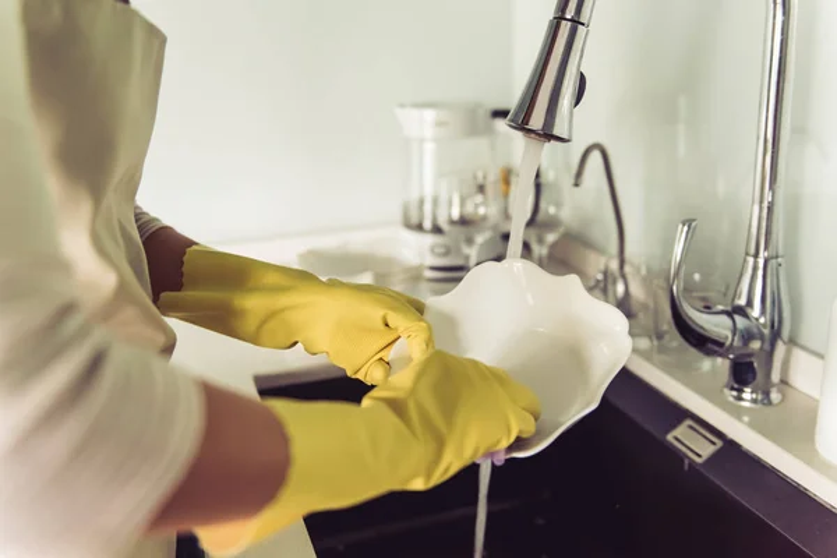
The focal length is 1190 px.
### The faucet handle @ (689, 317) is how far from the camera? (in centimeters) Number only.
119.6

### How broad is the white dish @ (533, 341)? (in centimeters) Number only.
19.2

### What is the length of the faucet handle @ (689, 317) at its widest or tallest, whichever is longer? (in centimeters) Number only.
13.4

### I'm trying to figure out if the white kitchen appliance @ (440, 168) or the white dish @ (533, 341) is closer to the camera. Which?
white dish

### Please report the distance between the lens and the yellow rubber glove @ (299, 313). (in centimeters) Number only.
110.0

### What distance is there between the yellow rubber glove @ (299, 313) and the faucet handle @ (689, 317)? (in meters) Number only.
0.395

